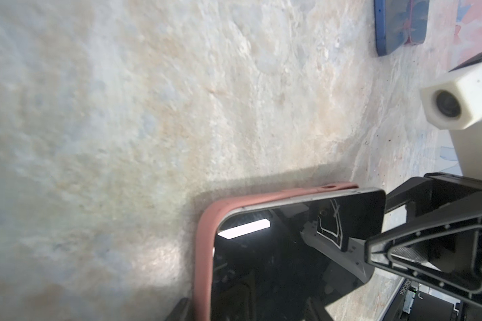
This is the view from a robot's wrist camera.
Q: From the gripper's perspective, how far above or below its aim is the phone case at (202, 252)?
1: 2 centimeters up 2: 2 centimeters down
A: 1
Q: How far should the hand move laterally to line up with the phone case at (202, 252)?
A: 2 centimeters left
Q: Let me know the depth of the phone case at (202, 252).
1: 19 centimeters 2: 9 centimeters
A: 2
